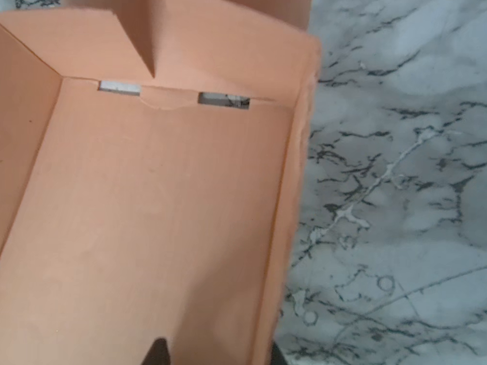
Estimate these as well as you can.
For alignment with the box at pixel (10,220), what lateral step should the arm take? left by 8.1 centimeters
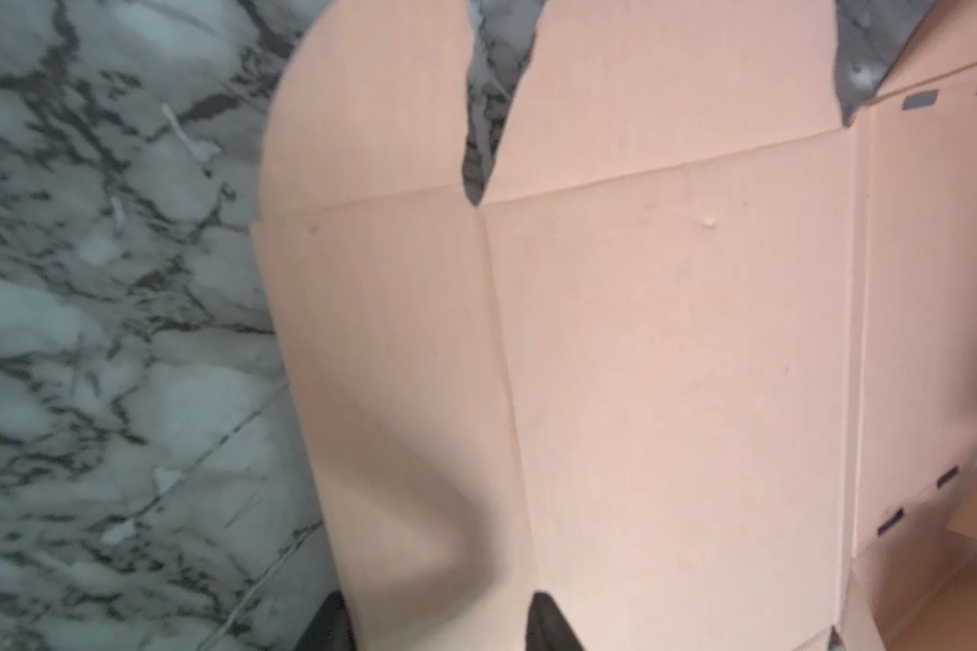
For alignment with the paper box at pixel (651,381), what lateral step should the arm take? right by 5.1 centimeters
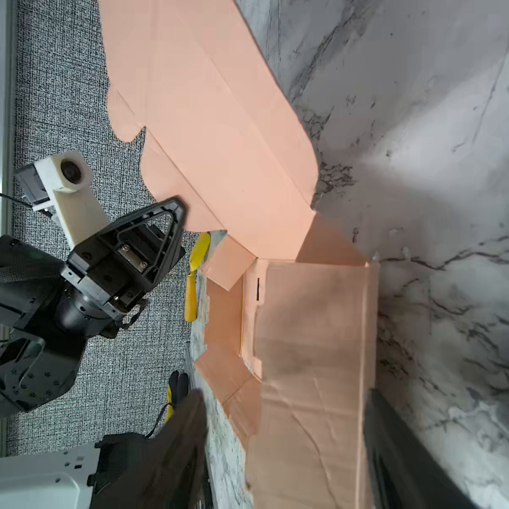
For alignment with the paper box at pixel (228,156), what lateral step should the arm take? left by 3.4 centimeters
